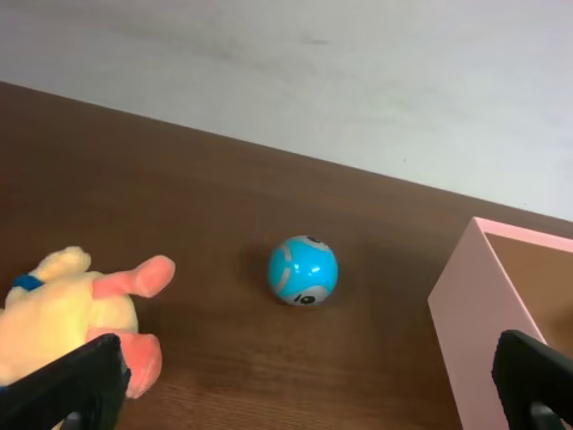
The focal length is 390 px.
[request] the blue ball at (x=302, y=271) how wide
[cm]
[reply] I'd say 5.8 cm.
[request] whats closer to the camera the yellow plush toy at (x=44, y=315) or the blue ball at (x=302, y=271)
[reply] Should be the yellow plush toy.
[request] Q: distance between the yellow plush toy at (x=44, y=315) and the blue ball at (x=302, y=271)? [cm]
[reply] roughly 17.1 cm
